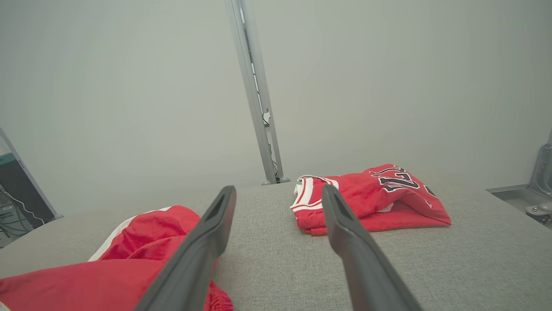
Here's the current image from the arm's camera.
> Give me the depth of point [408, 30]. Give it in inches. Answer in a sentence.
In camera coordinates, point [408, 30] has a depth of 24.0 inches.
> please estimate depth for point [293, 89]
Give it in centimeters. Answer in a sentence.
Looking through the camera, point [293, 89] is about 69.7 centimeters away.
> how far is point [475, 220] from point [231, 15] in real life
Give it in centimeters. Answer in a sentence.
The actual distance between point [231, 15] and point [475, 220] is close to 74.8 centimeters.
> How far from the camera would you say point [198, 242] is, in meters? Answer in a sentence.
Point [198, 242] is at a depth of 0.074 meters.
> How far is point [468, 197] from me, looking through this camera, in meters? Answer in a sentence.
Point [468, 197] appears at a camera distance of 0.335 meters.
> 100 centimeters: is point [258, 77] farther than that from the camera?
no
